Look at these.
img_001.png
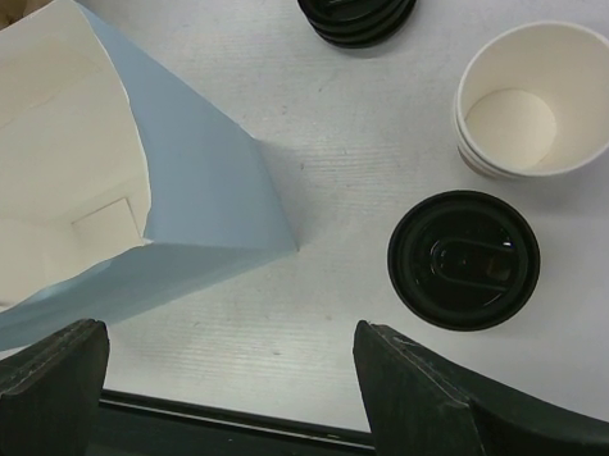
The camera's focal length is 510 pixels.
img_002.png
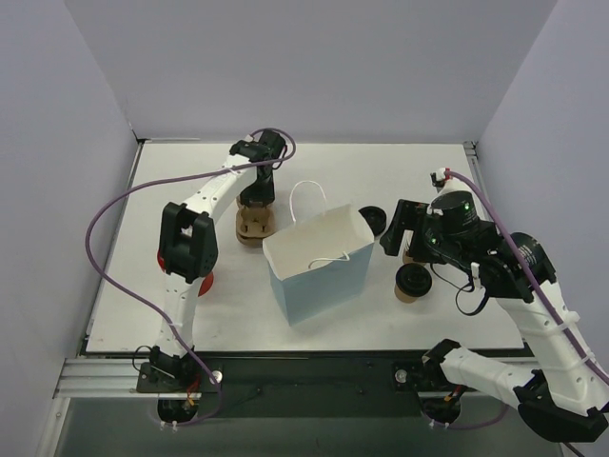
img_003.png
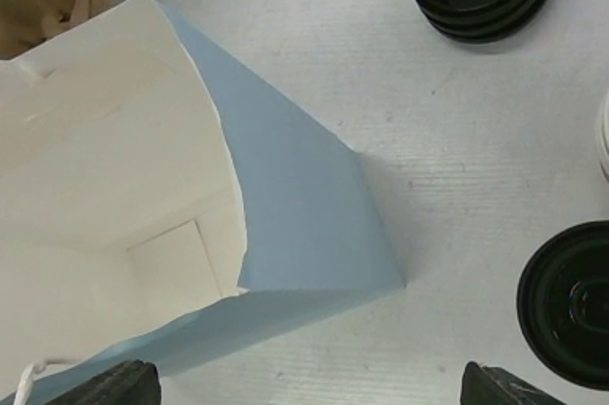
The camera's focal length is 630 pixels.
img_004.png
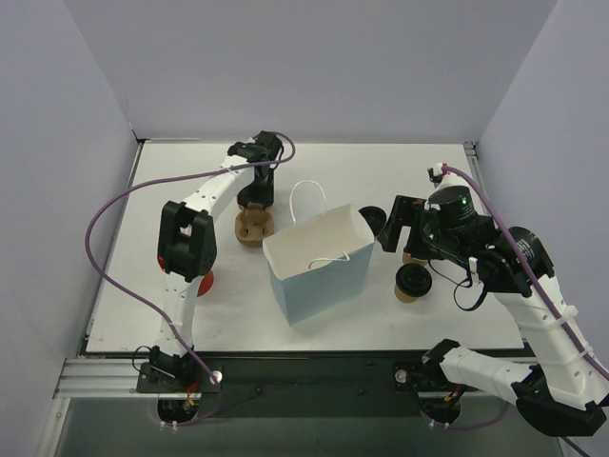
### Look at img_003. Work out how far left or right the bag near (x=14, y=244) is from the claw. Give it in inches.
7.2 in to the left.

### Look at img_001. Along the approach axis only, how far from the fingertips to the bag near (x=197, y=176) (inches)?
4.0 in.

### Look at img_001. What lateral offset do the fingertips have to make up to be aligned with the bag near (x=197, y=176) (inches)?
0.5 in to the left.

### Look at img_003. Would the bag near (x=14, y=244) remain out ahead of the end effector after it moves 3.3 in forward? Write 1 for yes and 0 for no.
1

